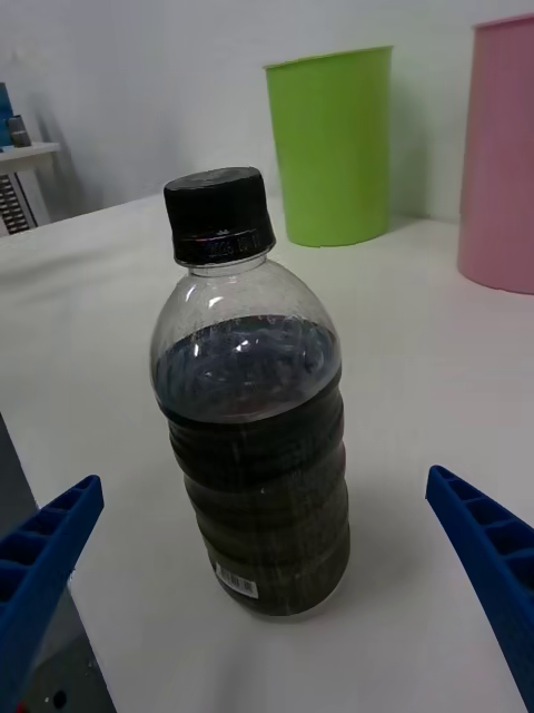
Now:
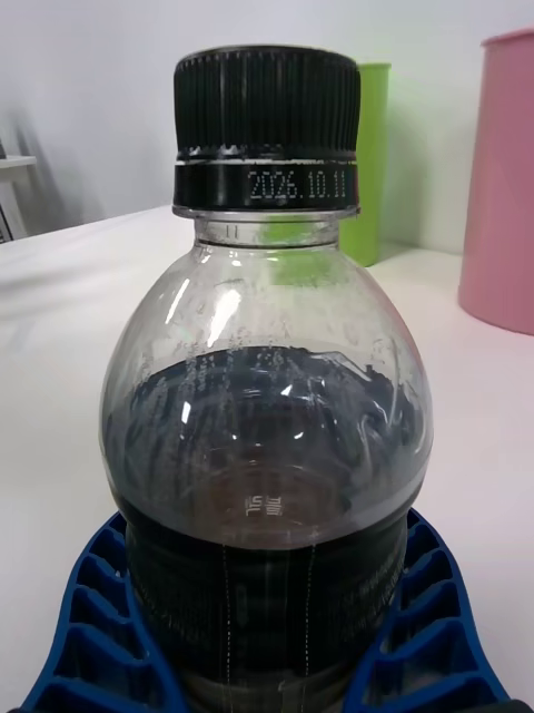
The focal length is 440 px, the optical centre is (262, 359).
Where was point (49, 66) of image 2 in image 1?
[68, 53]
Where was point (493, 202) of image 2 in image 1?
[482, 174]
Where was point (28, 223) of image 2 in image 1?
[50, 206]
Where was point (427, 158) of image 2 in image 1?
[431, 134]
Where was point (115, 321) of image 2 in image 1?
[147, 292]
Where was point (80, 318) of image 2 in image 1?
[116, 290]
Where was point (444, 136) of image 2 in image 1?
[446, 112]
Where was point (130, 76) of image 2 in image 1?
[148, 61]
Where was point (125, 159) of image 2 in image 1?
[144, 143]
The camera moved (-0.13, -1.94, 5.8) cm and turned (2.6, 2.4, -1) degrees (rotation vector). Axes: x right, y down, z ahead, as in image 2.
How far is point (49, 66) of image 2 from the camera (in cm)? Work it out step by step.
Match in image 1: (68, 53)
Lens distortion: too large to triangulate
Depth: about 127.2 cm
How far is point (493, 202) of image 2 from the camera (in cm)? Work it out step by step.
Match in image 1: (482, 174)
Lens distortion: small
With the camera's turn undone = (482, 174) rotated by (-2.6, -2.4, 1) degrees = (459, 204)
Disparity in x = 459 - 493 = -34 px
Pixels from centre = 459 - 262 = 197 px
Depth = (focal length * move right - pixels from centre * move ahead) / disparity = (440 * (-0.13) - 197 * 5.8) / (-34) = (-57.2 - 1142.6) / (-34) = -1199.8 / (-34) = 35.3 cm
